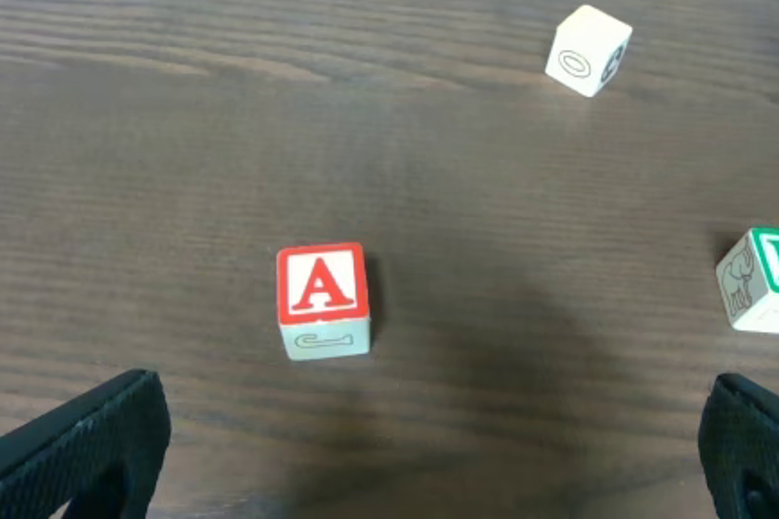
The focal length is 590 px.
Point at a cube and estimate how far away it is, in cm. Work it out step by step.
Position in the image: (591, 42)
Endpoints: (569, 85), (604, 14)
Apparent size = √((604 - 569)² + (85 - 14)²) = 79 px
True size ≈ 4.0 cm
Distance from the camera = focal length × true size / apparent size = 590 × 4.0 / 79 = 29.9 cm
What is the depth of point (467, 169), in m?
0.273
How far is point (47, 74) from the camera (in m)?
0.289
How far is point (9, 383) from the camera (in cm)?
19.9
